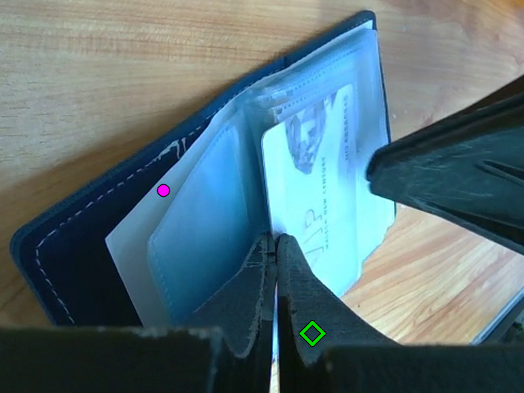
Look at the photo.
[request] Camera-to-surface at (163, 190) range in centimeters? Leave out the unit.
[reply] 12.5
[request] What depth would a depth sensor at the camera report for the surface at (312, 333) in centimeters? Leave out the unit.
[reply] 7.5
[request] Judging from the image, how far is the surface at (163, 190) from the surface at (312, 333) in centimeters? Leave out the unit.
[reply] 6.5
